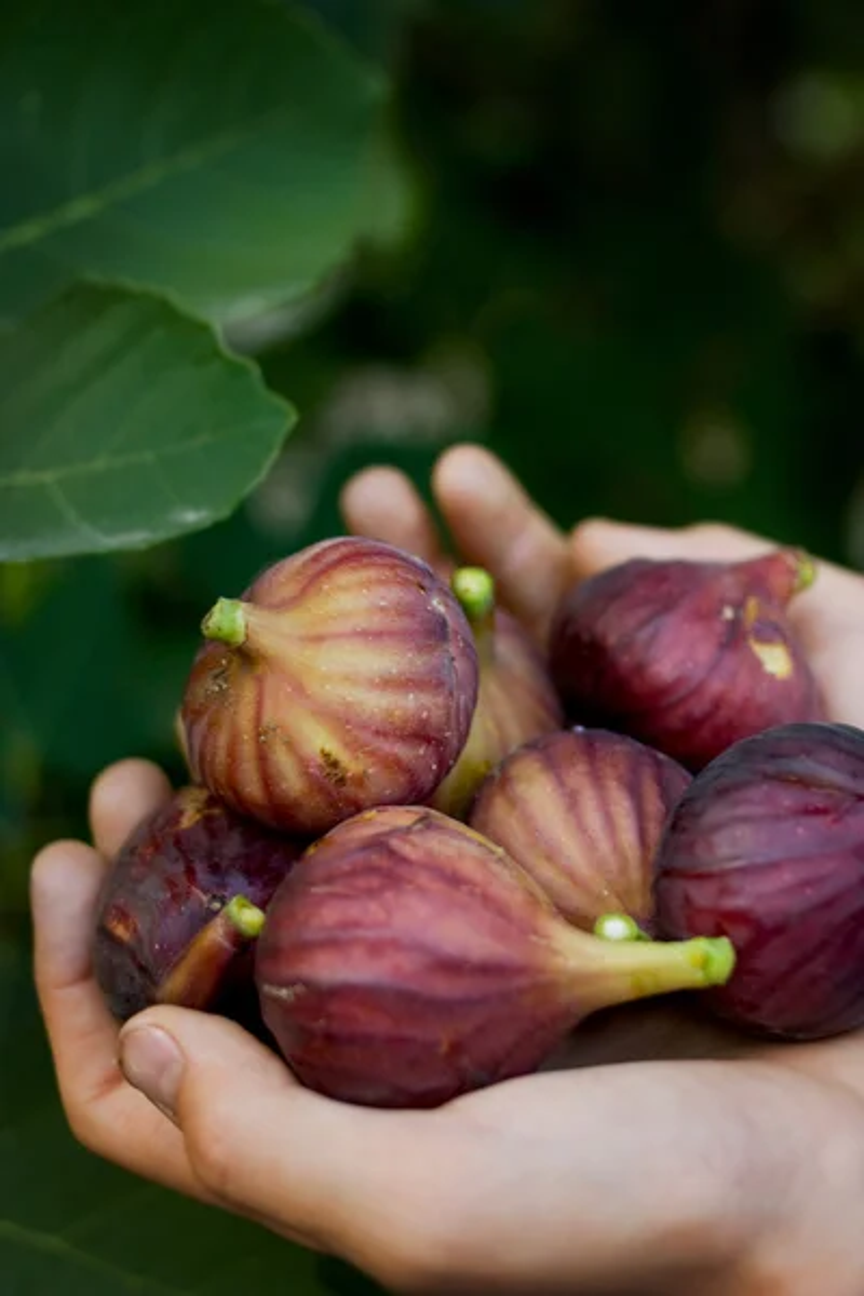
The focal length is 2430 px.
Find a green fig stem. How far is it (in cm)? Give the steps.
Location: (640, 966)
Opposite edges: (567, 970), (733, 962)
Size in the image = √((733 − 567)² + (970 − 962)²) = 166 px
Physical size ≈ 2.5 cm
Distance = focal length × physical size / size in the image = 2430 × 2.5 / 166 = 36.6 cm
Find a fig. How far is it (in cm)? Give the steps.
Location: (437, 962)
Opposite edges: (255, 957), (726, 975)
Size in the image = √((726 − 255)² + (975 − 957)²) = 471 px
Physical size ≈ 6.9 cm
Distance = focal length × physical size / size in the image = 2430 × 6.9 / 471 = 35.6 cm
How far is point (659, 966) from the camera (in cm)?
36.1
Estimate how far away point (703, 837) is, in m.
0.376
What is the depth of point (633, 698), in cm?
44.7
